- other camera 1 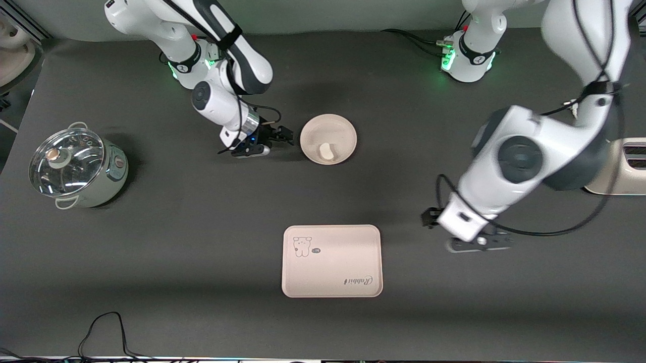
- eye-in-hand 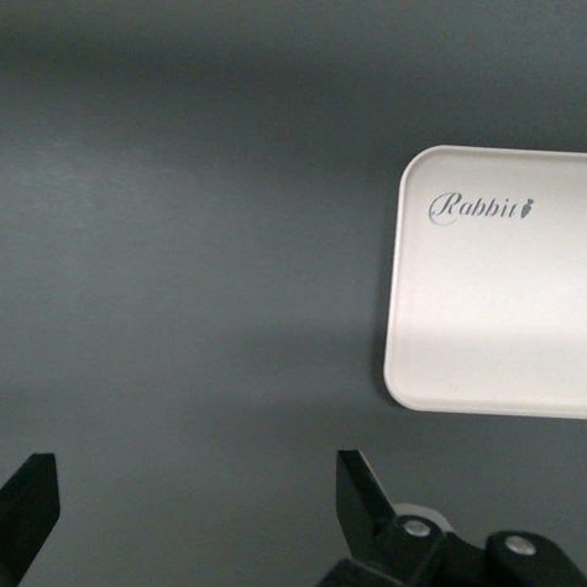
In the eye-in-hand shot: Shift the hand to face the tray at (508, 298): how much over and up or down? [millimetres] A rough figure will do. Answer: 252 mm right, 43 mm up
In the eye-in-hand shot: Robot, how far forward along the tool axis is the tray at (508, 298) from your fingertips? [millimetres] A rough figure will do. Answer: ~253 mm
